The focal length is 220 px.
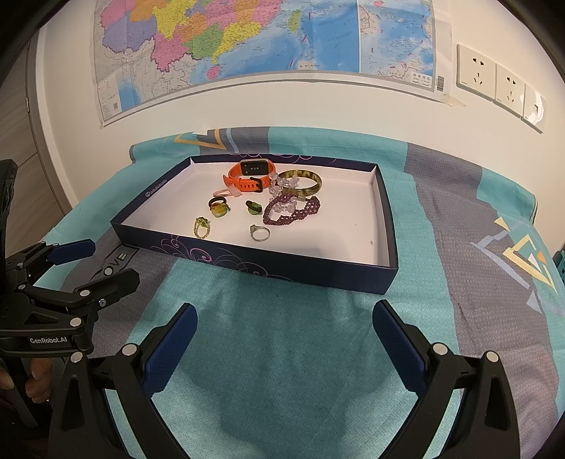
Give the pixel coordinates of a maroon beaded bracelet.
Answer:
[302,213]

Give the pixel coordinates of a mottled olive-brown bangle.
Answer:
[311,184]

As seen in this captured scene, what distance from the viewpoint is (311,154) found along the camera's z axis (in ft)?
1.206

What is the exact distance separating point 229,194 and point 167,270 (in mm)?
129

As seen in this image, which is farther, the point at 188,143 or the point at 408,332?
the point at 188,143

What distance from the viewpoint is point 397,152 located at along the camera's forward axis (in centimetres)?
31.5

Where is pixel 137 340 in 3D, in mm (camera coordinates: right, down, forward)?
(-117, 77, 131)

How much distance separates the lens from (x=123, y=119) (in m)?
0.436

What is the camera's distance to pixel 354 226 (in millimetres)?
214

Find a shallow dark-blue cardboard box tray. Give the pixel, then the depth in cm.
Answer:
[318,272], 15.2 cm

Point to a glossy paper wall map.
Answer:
[247, 42]

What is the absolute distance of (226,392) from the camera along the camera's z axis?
108 millimetres

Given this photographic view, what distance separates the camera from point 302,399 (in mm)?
104

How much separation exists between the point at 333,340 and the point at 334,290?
41 mm

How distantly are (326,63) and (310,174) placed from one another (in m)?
0.212

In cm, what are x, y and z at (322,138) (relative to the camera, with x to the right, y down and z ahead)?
(6.8, -18.7, 34.6)

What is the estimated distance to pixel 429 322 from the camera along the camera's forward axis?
0.130m

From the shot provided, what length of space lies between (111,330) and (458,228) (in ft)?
1.251

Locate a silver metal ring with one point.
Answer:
(260, 233)

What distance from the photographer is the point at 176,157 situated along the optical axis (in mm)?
447

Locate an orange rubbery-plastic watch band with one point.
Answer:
(247, 182)

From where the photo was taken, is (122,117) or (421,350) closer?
(421,350)

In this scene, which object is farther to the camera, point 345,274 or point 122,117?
point 122,117
